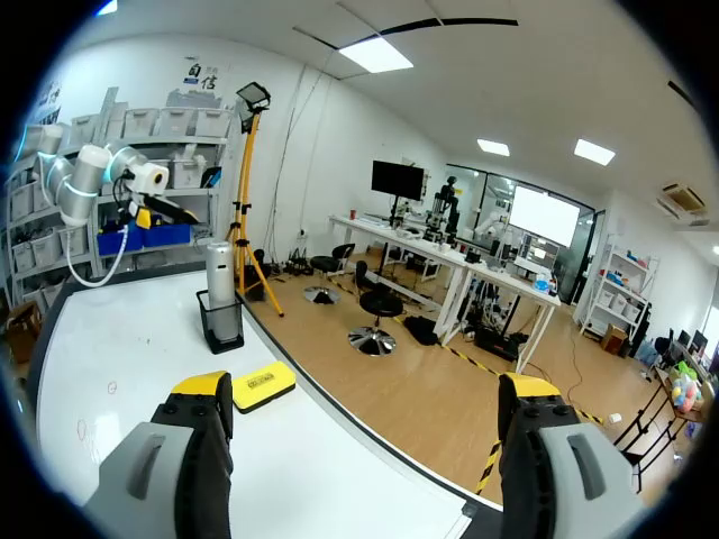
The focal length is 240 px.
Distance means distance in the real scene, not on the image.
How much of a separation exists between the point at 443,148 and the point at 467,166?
766 mm

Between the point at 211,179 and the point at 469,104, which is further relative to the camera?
the point at 469,104

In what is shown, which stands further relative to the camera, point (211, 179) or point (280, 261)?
point (280, 261)

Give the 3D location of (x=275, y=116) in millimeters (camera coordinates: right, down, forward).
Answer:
(-998, -1767, 2074)

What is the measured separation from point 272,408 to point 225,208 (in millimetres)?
2352

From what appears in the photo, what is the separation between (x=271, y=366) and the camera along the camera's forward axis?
34.2 cm

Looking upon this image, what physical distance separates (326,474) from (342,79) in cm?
363.5

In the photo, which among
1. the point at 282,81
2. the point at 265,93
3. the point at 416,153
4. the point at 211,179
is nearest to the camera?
the point at 265,93

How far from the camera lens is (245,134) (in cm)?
188.5

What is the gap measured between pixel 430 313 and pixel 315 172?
221.4 cm

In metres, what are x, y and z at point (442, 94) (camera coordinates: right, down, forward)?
(1.021, -2.395, 2.363)

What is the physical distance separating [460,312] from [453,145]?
4.007 m

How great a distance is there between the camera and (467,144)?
402.7 centimetres

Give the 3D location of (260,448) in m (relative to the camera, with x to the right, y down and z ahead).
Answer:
(-0.136, 0.225, 0.223)

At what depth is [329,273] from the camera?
3.009 m

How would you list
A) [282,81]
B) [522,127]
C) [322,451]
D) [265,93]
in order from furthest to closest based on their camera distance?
[522,127] > [282,81] > [265,93] > [322,451]

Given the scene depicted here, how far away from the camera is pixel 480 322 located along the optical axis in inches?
92.77

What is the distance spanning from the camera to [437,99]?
2.537 m

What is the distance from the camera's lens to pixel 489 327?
90.63 inches

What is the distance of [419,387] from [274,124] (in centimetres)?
286.8

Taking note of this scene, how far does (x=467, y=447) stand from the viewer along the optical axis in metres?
0.954

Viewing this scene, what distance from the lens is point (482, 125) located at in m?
2.887
